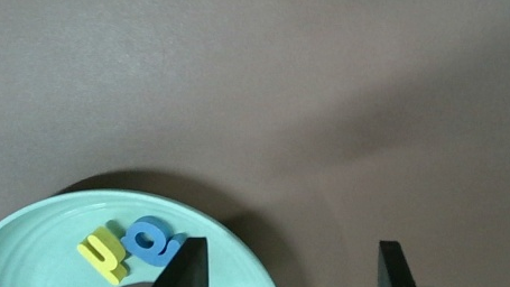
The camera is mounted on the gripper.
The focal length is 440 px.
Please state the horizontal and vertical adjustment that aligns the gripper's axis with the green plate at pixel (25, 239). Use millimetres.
165 mm to the left, 24 mm down
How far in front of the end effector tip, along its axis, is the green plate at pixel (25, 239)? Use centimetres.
roughly 9.0 cm
